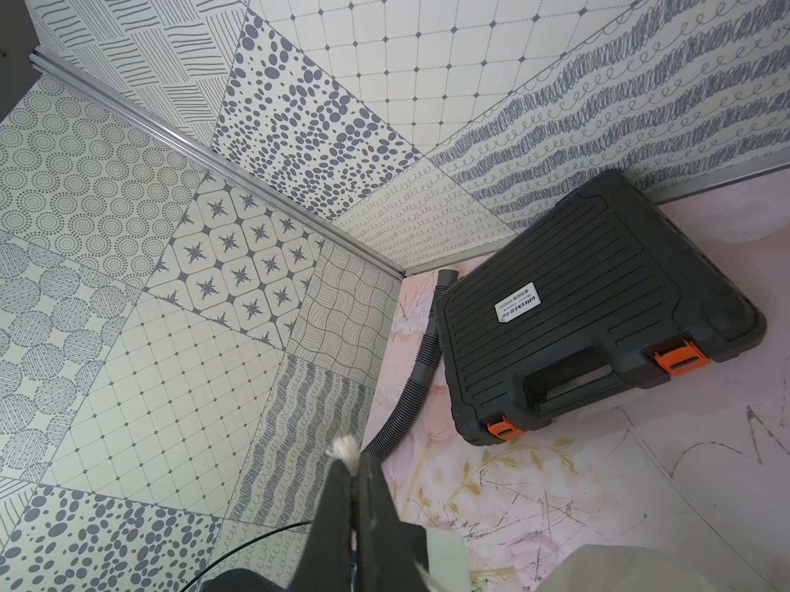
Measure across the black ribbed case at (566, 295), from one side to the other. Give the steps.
Real span ≈ 26.8 cm
Opposite edges: (528, 228), (621, 392)
Span in pixels = sqrt((621 - 528)^2 + (392 - 228)^2) = 189 px
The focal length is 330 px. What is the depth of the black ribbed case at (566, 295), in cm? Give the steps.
Depth = focal length * real span / span in pixels = 330 * 26.8 / 189 = 46.8 cm
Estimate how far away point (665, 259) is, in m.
0.384
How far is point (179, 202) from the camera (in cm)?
77.0
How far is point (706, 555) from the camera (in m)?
0.326
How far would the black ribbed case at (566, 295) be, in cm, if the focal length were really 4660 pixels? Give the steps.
Depth = focal length * real span / span in pixels = 4660 * 26.8 / 189 = 660.8 cm
